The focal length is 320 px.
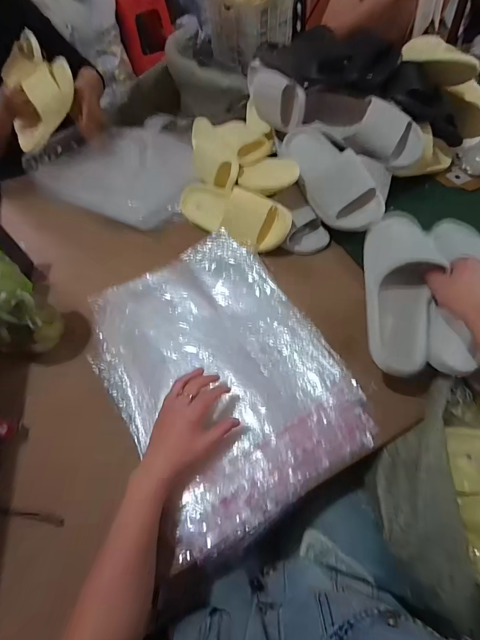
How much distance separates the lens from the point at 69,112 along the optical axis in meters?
0.80

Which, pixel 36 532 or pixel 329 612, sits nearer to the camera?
pixel 329 612

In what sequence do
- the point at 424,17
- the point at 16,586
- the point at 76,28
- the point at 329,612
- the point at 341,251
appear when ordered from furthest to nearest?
the point at 76,28
the point at 424,17
the point at 341,251
the point at 16,586
the point at 329,612

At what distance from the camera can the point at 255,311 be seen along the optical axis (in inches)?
23.05

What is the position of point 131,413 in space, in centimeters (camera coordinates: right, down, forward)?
(-17.2, 14.8, 50.7)

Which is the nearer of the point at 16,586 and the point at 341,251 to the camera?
the point at 16,586

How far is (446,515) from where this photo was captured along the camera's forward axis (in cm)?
40.5

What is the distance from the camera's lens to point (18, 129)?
2.778 ft

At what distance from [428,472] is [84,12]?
100.05 inches

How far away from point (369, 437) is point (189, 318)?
1.167 feet

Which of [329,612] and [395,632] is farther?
[329,612]

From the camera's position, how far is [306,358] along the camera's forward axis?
0.53 m

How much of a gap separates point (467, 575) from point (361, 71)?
0.84 meters

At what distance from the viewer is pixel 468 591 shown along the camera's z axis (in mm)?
380

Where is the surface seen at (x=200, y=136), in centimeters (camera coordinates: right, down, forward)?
(-9.8, -45.3, 78.6)

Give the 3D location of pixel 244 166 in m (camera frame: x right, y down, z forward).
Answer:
(0.011, -0.352, 0.733)

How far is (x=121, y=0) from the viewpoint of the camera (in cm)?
192.9

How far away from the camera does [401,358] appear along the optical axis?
0.46m

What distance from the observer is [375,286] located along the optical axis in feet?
1.58

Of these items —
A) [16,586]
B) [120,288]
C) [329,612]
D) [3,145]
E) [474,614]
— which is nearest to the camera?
[329,612]

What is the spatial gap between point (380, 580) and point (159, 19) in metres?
2.94

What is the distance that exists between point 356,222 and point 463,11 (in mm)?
1629

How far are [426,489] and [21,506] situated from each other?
56.3cm
